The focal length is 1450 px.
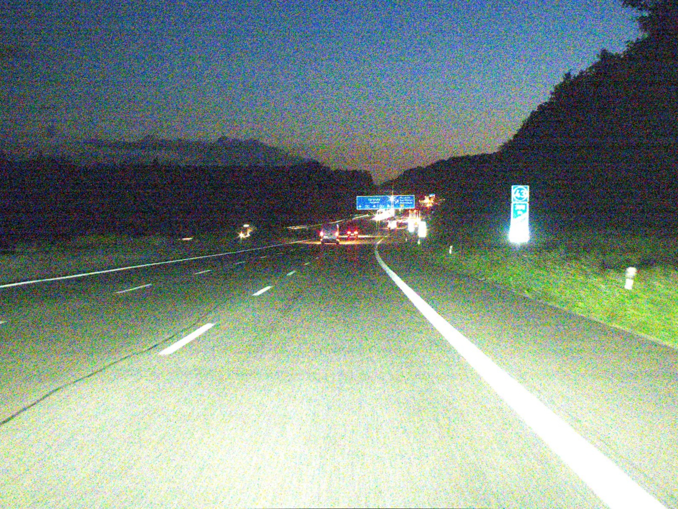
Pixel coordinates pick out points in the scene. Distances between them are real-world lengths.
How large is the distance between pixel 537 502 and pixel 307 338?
44.7 feet

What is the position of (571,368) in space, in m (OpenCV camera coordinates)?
(2.76, 1.35, 17.22)

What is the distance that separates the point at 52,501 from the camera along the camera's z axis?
8.49 meters

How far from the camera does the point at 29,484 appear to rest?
8.96 meters

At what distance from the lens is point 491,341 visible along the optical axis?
848 inches

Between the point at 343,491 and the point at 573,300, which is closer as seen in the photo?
the point at 343,491

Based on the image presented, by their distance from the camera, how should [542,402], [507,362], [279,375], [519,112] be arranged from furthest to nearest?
1. [519,112]
2. [507,362]
3. [279,375]
4. [542,402]

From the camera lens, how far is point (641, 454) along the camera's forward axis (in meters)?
10.4

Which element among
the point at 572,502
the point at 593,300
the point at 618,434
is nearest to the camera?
the point at 572,502

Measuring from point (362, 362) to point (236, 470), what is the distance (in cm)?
822

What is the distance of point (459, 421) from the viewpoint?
12.2 m

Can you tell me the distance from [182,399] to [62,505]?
17.2 ft

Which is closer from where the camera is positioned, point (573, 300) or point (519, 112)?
point (573, 300)

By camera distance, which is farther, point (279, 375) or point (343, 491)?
point (279, 375)

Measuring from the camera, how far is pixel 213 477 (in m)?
9.27

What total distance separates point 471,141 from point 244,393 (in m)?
44.0

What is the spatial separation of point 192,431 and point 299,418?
3.89 feet

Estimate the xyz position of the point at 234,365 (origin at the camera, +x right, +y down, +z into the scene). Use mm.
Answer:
(-1254, 1316, 17415)

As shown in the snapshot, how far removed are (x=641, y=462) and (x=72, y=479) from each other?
388cm

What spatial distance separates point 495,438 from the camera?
11206 millimetres

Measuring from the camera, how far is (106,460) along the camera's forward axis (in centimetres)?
991

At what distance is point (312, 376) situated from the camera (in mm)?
16047

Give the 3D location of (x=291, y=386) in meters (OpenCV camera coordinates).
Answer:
(-0.49, 1.34, 14.88)
